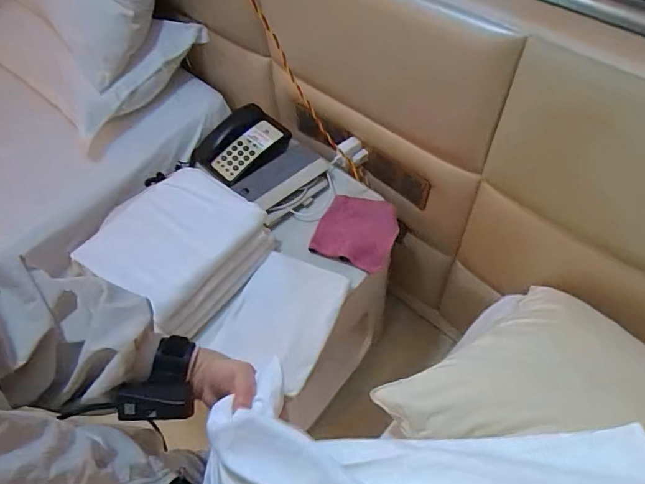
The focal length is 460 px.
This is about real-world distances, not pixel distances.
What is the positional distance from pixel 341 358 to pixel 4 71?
51.30 inches

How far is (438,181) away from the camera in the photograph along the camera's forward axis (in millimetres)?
1043

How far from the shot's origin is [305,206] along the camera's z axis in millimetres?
1040

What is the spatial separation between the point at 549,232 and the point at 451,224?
8.96 inches

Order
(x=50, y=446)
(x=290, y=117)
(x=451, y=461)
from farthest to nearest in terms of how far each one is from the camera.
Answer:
(x=290, y=117) → (x=451, y=461) → (x=50, y=446)

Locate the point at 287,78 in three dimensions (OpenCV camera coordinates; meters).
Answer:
(-0.085, -0.392, 1.105)

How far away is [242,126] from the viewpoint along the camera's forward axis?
111.9cm

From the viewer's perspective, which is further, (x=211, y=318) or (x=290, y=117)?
(x=290, y=117)

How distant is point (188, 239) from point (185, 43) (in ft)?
2.110

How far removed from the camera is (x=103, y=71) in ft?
3.885

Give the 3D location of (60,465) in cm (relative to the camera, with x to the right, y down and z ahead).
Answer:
(-15.5, 13.2, 27.2)

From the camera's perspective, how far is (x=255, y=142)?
1.101 metres

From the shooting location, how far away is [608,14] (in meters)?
0.560

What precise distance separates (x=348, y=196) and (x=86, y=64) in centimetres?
78.8

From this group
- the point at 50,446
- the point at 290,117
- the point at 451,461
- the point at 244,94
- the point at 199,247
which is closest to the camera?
the point at 50,446

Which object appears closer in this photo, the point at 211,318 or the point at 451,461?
the point at 451,461

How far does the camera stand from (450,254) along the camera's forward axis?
3.849 ft

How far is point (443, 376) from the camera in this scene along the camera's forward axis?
729mm

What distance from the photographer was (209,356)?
478mm

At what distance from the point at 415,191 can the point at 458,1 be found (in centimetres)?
46.1

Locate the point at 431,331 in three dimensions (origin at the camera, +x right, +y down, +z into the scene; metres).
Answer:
(0.315, 0.258, 1.322)

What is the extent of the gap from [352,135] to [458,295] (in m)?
0.508

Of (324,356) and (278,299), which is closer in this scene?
(278,299)
